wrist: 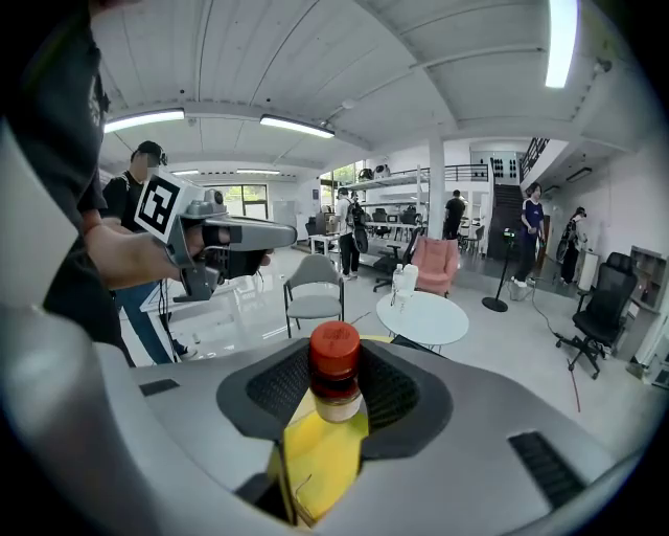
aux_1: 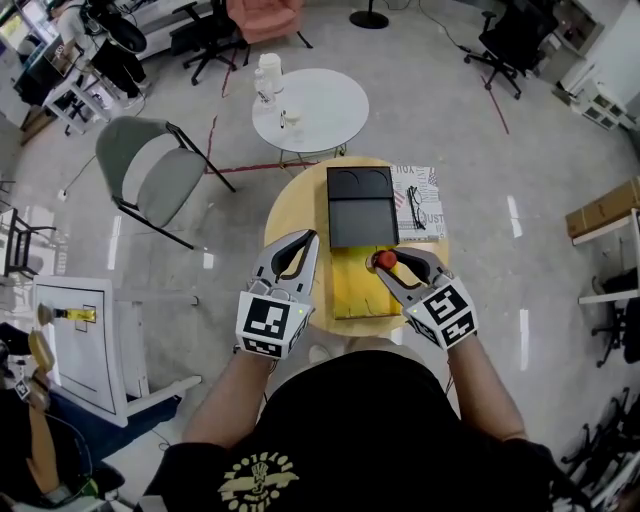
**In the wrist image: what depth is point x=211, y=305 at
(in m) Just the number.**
0.96

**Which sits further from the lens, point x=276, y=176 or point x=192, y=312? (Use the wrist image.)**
point x=276, y=176

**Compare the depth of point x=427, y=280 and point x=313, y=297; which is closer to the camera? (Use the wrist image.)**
point x=313, y=297

